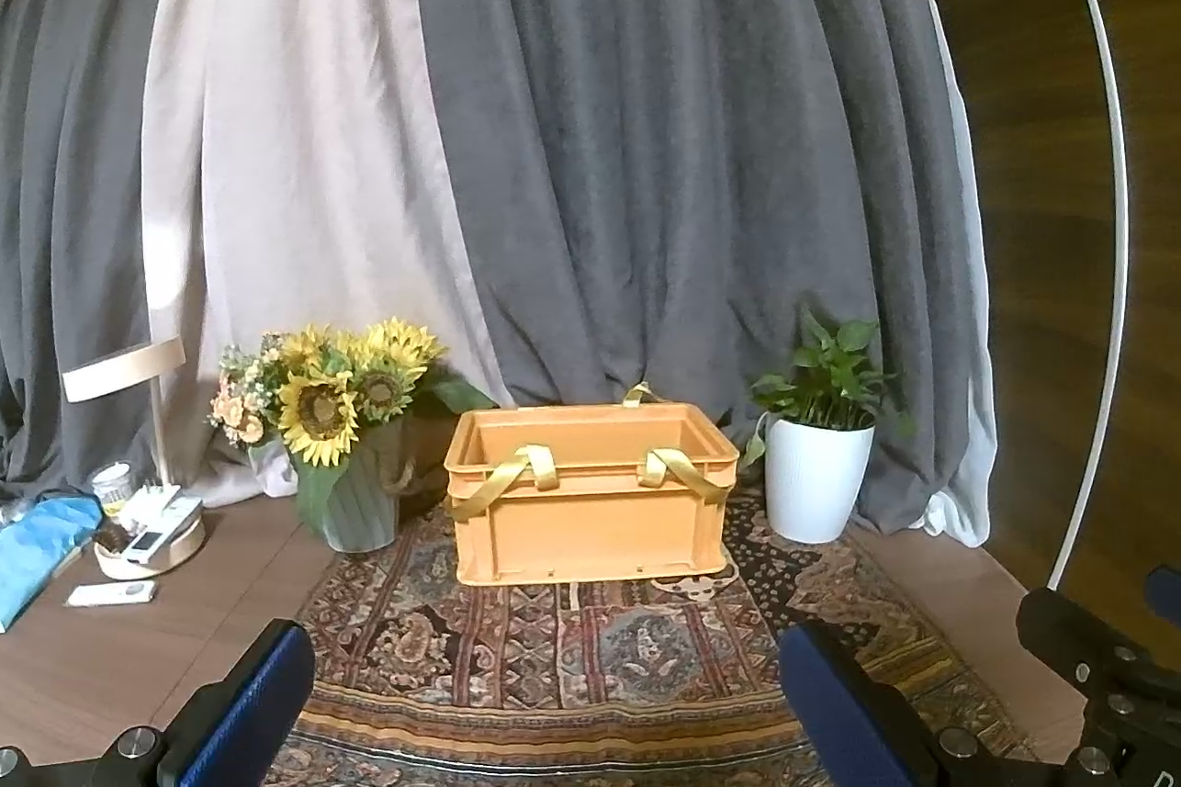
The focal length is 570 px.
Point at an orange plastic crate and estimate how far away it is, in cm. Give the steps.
Location: (596, 524)
Endpoints: (448, 499), (731, 485)
Size in the image = √((731 − 448)² + (499 − 485)²) = 283 px
Actual size ≈ 28.3 cm
Depth = focal length × actual size ÷ size in the image = 570 × 28.3 ÷ 283 = 57.0 cm
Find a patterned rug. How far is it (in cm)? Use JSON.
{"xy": [545, 785], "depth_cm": 35.6}
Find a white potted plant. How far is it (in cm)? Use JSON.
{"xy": [826, 404], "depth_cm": 62.9}
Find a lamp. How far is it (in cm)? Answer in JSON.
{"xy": [147, 363], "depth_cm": 55.4}
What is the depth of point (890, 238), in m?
0.540
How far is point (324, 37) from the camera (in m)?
0.548
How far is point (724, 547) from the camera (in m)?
0.643
